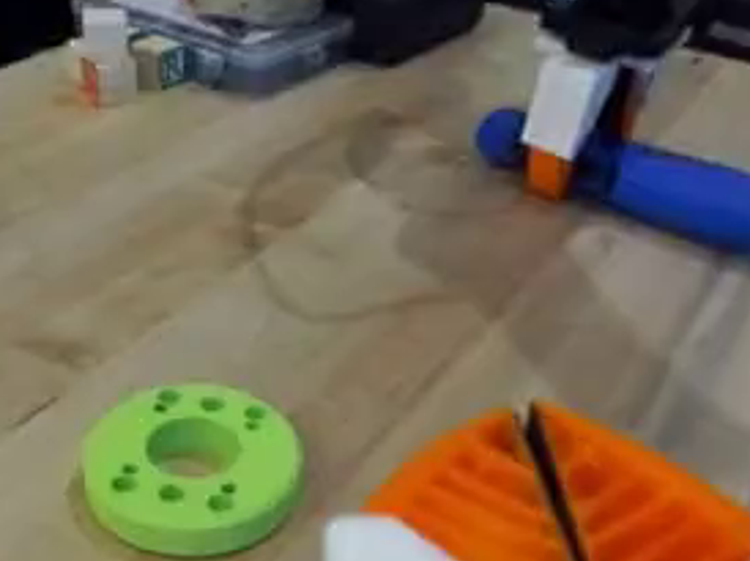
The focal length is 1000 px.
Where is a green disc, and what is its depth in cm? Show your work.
Pixel: (192, 455)
Edge pixels: (83, 470), (299, 470)
Apparent span = 299 - 83 = 216 px
Actual span ≈ 8.4 cm
Depth = focal length * actual span / apparent span = 1000 * 8.4 / 216 = 38.9 cm
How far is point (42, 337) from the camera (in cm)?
48.9
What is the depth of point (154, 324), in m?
0.503
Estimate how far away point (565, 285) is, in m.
0.555
